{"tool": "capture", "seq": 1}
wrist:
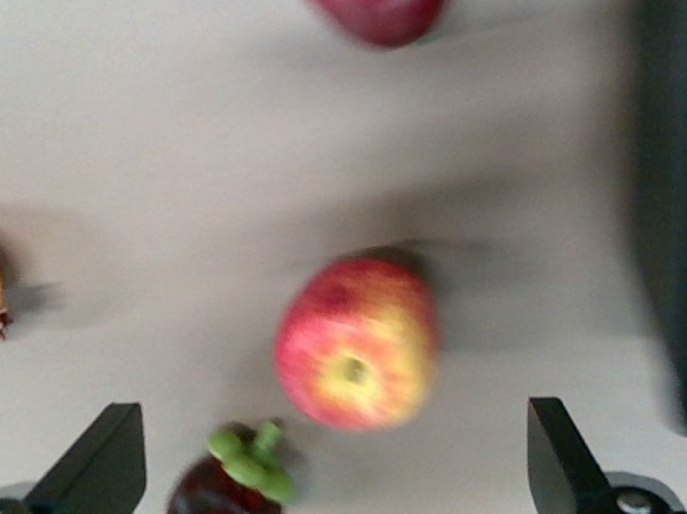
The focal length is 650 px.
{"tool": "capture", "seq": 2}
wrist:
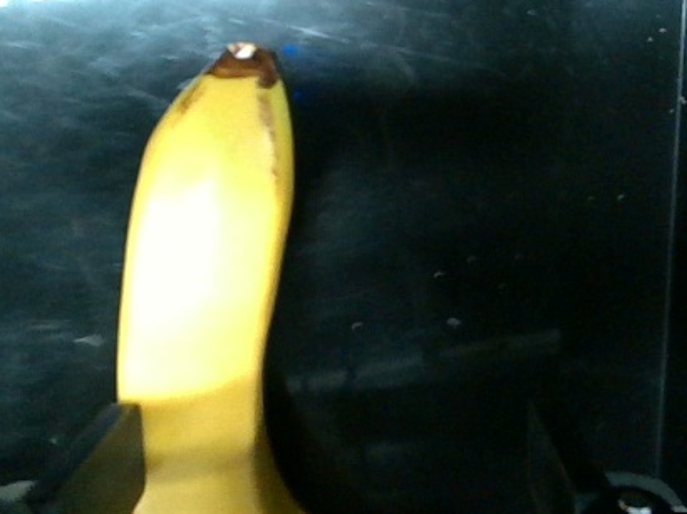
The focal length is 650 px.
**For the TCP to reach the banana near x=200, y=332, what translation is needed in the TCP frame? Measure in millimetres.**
Left 30 millimetres; up 27 millimetres; back 16 millimetres.

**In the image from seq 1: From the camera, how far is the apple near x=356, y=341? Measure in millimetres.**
Approximately 267 millimetres.

